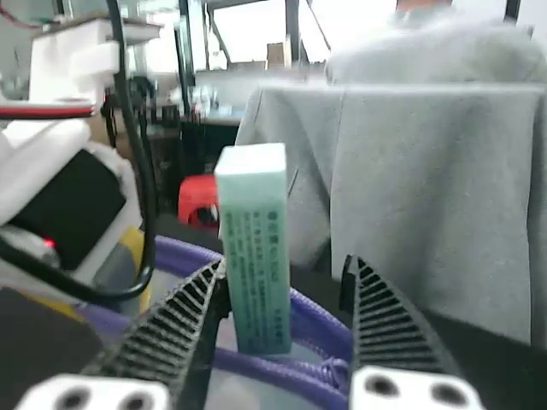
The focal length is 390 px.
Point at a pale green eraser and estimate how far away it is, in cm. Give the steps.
Location: (265, 273)
Opposite edges: (224, 250), (286, 248)
Span in the image = √((286 − 224)² + (250 − 248)²) = 62 px
Physical span ≈ 1.8 cm
Distance = focal length × physical span / span in the image = 390 × 1.8 / 62 = 11.3 cm
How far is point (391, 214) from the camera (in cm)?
53.6
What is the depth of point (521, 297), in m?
0.473
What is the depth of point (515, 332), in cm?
48.0
